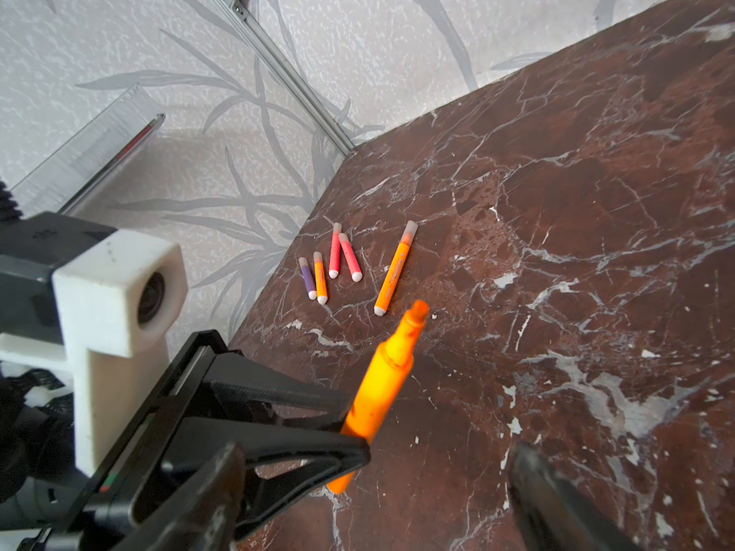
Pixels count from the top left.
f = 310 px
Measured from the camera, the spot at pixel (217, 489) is 3 in away.
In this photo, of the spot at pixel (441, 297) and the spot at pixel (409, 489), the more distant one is the spot at pixel (441, 297).
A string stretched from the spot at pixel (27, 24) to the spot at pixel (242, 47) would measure 14 in.
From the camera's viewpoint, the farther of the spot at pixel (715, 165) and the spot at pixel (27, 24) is the spot at pixel (27, 24).
